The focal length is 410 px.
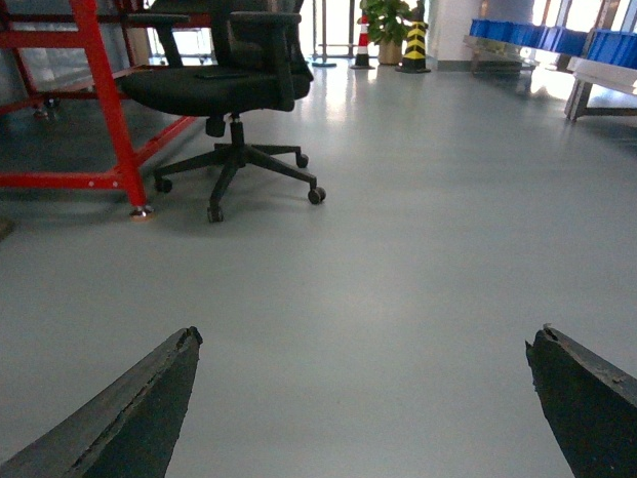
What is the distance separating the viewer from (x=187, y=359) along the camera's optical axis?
0.096 m

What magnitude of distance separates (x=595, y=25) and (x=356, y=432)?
8.890ft

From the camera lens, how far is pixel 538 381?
0.095 meters

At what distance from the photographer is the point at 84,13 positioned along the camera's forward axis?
1.115m

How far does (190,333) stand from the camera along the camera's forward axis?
3.93 inches

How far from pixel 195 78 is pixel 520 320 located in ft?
3.942

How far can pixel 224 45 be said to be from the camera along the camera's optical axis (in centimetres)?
162.3

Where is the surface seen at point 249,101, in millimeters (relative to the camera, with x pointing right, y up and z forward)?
(-207, 416, 1253)

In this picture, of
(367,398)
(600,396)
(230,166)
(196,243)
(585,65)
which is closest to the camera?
(600,396)

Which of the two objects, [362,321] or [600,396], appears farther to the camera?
[362,321]

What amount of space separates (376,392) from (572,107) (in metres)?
2.530

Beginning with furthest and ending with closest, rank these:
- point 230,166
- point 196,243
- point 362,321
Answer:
point 230,166 → point 196,243 → point 362,321

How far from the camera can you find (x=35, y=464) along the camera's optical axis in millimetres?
63

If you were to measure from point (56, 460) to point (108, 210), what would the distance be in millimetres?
1611

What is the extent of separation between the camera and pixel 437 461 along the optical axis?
0.671 m

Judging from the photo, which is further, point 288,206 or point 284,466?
point 288,206

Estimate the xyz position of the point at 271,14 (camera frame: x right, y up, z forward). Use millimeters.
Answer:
(-133, 633, 1172)

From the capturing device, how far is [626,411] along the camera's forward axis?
0.225 ft

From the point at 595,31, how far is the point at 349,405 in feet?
8.188

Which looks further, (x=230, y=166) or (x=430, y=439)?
(x=230, y=166)

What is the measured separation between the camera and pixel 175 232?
1353mm

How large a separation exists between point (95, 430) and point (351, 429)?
730 mm

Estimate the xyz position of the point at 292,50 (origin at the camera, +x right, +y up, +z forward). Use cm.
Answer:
(-8.7, 63.9, 140.8)
